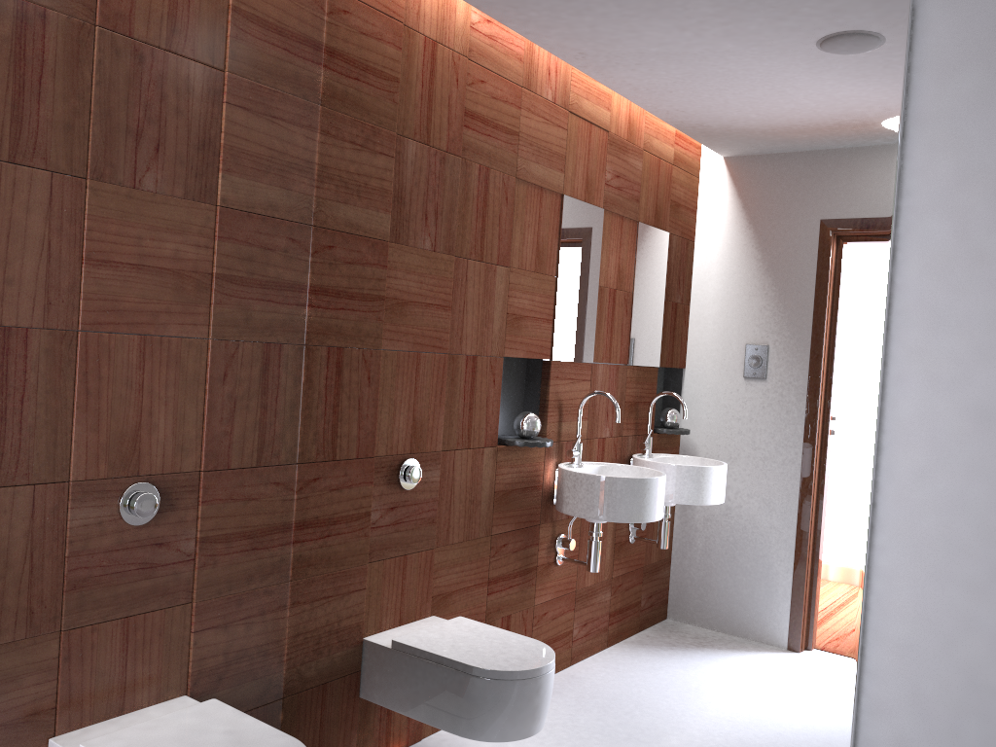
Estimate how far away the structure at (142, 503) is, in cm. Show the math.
Endpoints: (139, 482), (139, 526)
Actual span ≈ 9.7 cm
Span in pixels = 526 - 482 = 44 px
Focal length ≈ 860 px
Distance from the camera = focal length × actual span / span in pixels = 860 × 9.7 / 44 = 189.6 cm
